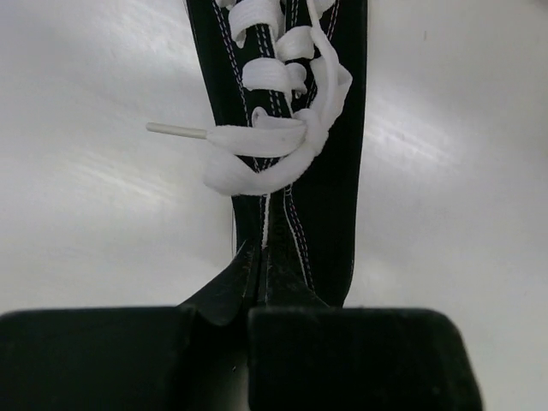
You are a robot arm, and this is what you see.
Q1. Where along the depth axis is the point at (132, 238), counting from the camera? Tell me briefly.
A1. Around 20.7cm.

Q2. Determine whether the point at (508, 224) or the point at (104, 83) is closer to the camera. Answer in a sentence.
A2. The nearer one is the point at (104, 83).

Q3. Tell me the distance from the viewpoint to the point at (175, 237). Answer in a sentence.
A3. I'd estimate 20.9cm.

Q4. Please determine how far apart the point at (104, 83) and the point at (508, 224) are. Tell me briefly.
A4. Roughly 26.2cm in a straight line.

Q5. what depth is the point at (449, 282) at
Tell me briefly.
A5. 23.1cm.

